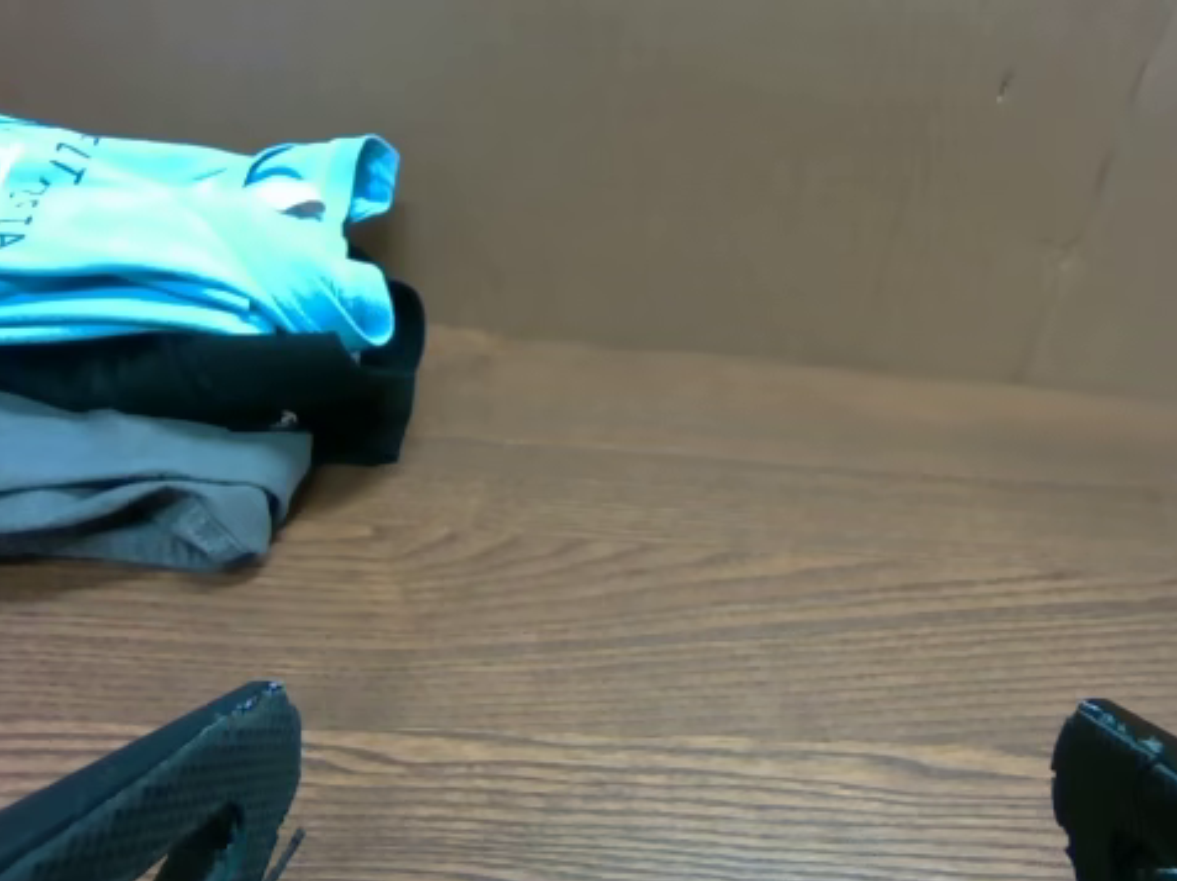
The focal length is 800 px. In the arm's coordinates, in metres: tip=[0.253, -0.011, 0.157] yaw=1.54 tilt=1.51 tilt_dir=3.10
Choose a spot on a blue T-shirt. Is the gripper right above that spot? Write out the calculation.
Blue T-shirt: at (114, 235)
Going straight down, the gripper lands: below the picture
Offset right in the picture ~ -0.242 m
Offset up in the picture ~ 0.277 m
Picture right, in the arm's axes = (cos(yaw), sin(yaw)) = (cos(1.54), sin(1.54)) = (0.031, 1.000)
Picture up, in the arm's axes = (-sin(yaw), cos(yaw)) = (-1.000, 0.031)
Move = offset right * picture right + offset up * picture up = -0.242 * (0.031, 1.000) + 0.277 * (-1.000, 0.031) = (-0.285, -0.233) m
Target = tip + move = (0.253, -0.011) + (-0.285, -0.233) = (-0.032, -0.244) m
Length of the move = sqrt((-0.285)**2 + (-0.233)**2) = 0.368 m
Lined up (within 0.02 m)? 0.368 >= 0.02, so no
